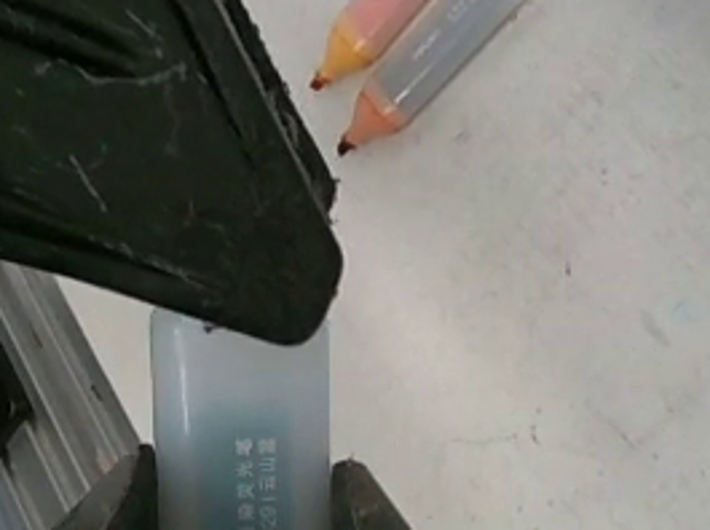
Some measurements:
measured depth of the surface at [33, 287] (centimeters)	53.9
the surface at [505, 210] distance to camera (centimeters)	38.0
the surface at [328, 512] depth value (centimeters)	13.7
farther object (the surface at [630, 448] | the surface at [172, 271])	surface at [630, 448]
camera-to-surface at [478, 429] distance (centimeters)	37.4
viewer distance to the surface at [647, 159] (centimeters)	35.2
